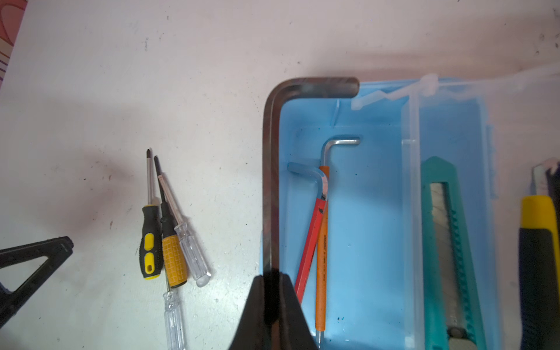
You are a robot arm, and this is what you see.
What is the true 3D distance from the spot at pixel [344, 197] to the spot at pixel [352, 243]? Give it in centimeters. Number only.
4.7
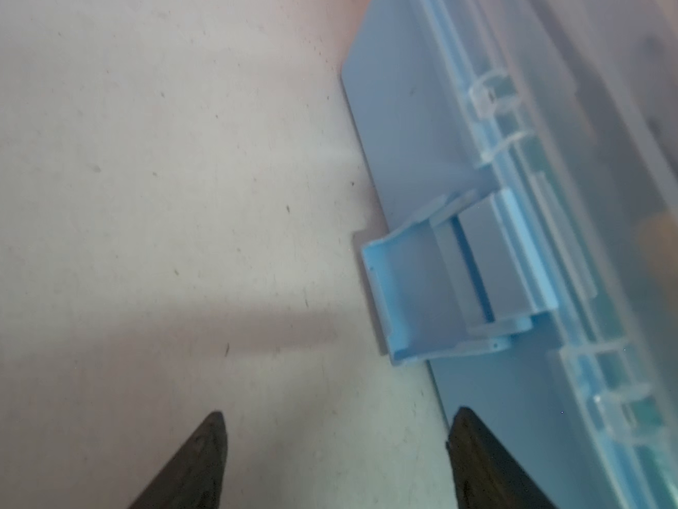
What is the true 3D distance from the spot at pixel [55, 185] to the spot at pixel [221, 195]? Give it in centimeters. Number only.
5.4
